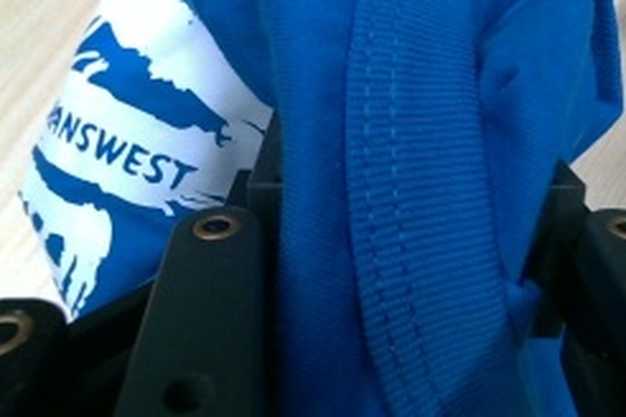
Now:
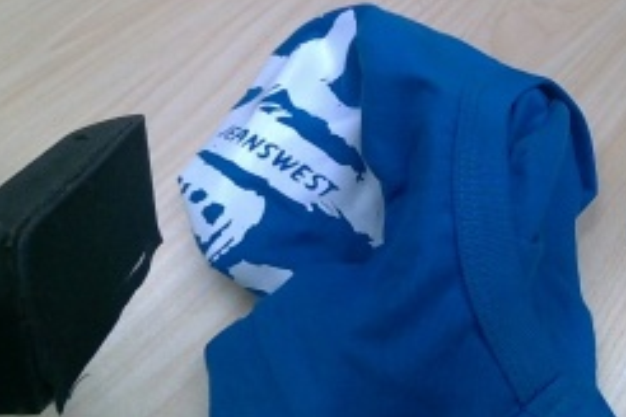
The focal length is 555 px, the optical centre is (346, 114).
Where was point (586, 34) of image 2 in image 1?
out of view
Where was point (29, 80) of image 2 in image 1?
out of view
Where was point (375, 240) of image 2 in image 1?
hidden
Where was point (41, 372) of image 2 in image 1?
on the gripper
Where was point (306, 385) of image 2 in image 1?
out of view
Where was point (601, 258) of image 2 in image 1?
hidden
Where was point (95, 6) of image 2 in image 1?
out of view
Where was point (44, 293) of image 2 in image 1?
on the gripper
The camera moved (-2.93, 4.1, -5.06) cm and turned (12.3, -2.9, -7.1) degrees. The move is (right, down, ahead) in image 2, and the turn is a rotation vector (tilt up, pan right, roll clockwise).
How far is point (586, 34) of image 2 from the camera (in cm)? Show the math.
Match in image 1: out of view, so can't triangulate
Depth ≈ 28.9 cm
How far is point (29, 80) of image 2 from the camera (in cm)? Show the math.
Match in image 1: out of view, so can't triangulate
Depth ≈ 27.6 cm
